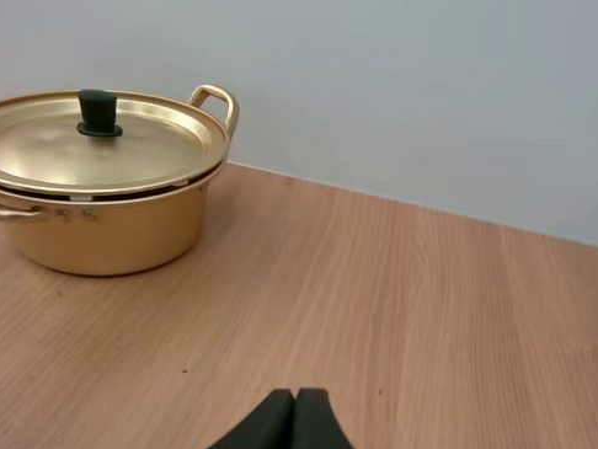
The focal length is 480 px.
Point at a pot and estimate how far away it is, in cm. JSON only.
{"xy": [96, 176], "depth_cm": 28.1}
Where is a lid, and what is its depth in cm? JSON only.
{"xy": [87, 142], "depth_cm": 30.7}
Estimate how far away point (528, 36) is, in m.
0.38
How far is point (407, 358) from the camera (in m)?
0.31
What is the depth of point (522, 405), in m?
0.29
